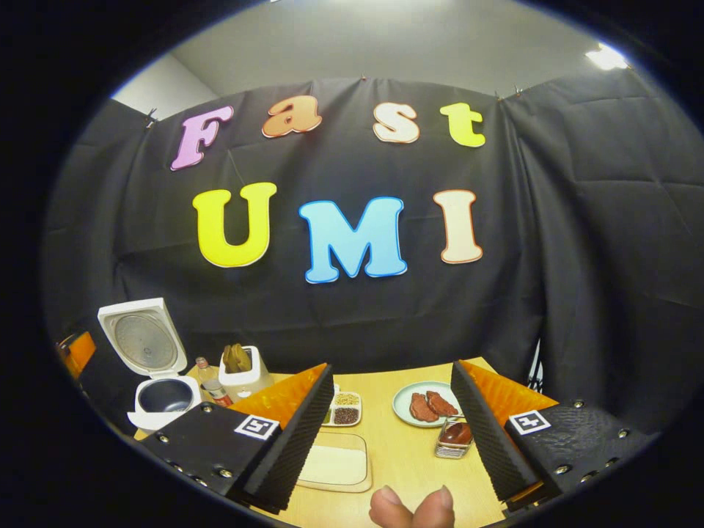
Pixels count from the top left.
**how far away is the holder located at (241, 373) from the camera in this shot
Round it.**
50 cm

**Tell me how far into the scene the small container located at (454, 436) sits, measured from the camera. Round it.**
33 cm

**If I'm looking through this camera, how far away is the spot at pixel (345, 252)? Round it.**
76 cm

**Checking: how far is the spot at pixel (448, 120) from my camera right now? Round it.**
74 cm

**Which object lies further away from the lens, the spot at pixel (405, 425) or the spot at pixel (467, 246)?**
the spot at pixel (467, 246)

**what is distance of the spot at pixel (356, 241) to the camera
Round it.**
76 cm

